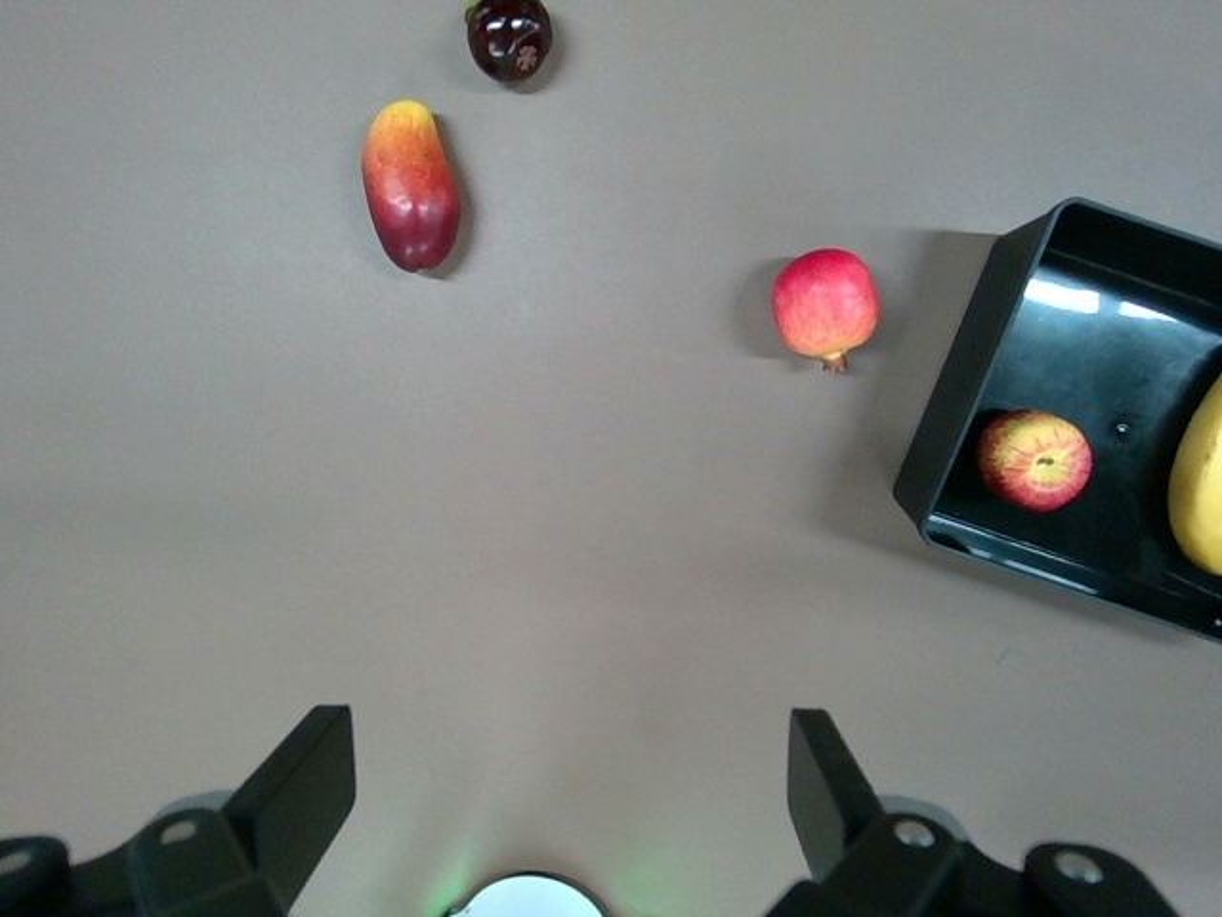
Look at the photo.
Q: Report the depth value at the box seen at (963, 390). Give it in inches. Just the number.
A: 20.7
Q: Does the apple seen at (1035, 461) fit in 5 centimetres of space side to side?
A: no
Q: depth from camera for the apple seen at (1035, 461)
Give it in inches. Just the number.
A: 20.8
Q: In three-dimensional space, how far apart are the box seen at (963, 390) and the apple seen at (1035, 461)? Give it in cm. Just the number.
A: 7.4
